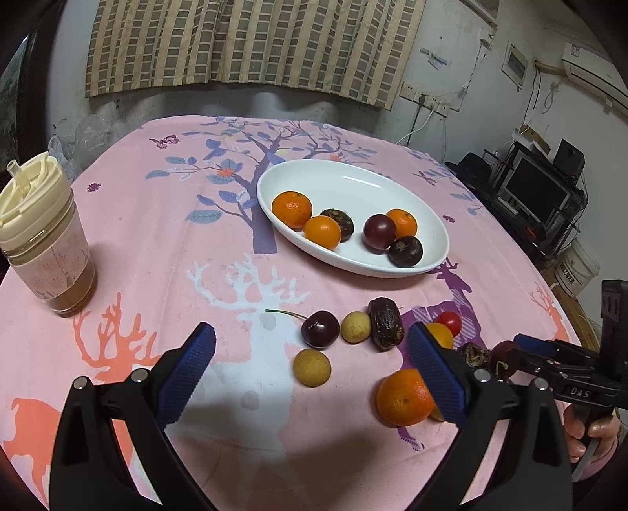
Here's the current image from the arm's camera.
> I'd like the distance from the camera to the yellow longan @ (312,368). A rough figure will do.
The depth is 15cm.
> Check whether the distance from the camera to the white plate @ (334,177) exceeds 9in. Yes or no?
Yes.
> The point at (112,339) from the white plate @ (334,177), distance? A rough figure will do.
About 37cm.
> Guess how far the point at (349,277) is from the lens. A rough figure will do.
The point at (349,277) sits about 24cm away.
